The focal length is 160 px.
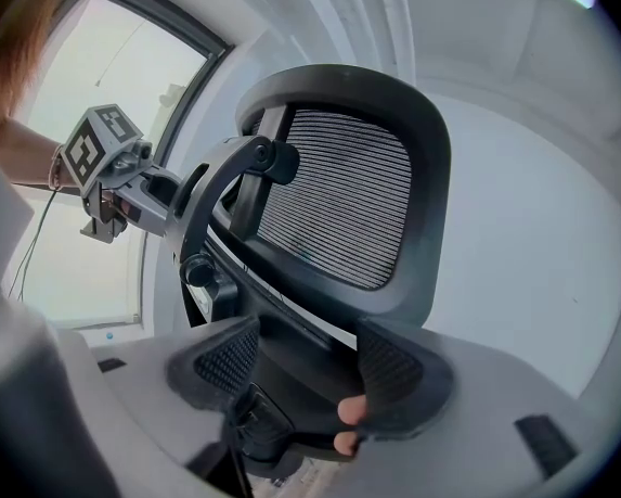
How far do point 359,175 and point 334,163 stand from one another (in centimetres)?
2.0

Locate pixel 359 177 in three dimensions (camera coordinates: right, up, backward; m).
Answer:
(0.034, 0.049, -0.105)

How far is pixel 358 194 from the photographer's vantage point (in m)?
0.106

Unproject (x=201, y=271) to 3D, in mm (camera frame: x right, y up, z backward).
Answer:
(-73, -16, -97)

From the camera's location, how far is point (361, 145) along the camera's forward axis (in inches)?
4.03

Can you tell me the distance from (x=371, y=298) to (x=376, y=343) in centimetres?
3.1

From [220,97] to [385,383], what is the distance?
2.465ft

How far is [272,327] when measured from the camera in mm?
92

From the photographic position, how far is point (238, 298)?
0.101 meters

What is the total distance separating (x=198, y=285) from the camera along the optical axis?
0.099 m

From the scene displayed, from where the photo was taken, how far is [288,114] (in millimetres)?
107

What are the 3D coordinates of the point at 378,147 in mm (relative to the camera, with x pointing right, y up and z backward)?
(49, 72, -100)

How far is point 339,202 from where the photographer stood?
0.110 meters

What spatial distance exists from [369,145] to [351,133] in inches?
0.62

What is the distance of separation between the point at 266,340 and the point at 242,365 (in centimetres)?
2.3

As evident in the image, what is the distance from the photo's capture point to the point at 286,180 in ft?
0.373

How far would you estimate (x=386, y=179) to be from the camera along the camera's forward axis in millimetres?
101

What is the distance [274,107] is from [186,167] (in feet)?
1.721
